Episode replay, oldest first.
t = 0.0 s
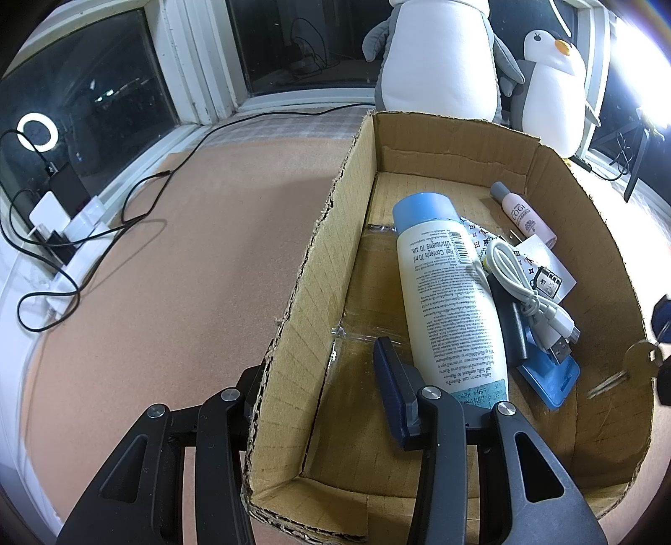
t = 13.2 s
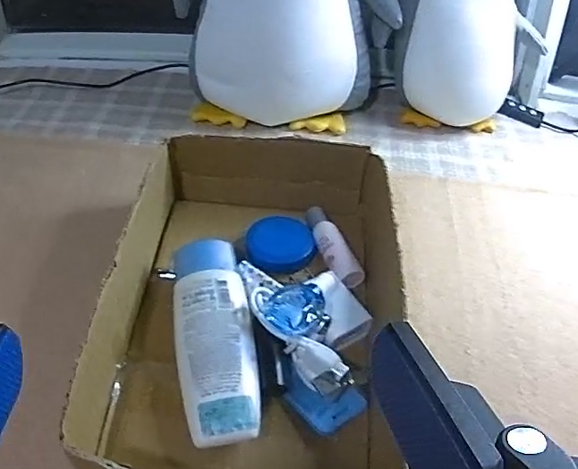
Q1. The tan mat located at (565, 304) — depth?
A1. 393 mm

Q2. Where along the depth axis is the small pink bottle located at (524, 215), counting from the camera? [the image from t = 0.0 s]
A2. 149 mm

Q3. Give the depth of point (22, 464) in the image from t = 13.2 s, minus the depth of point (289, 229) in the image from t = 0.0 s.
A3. 82 mm

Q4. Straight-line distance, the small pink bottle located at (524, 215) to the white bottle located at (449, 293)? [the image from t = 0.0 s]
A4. 111 mm

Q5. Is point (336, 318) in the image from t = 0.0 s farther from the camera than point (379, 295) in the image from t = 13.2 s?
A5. No

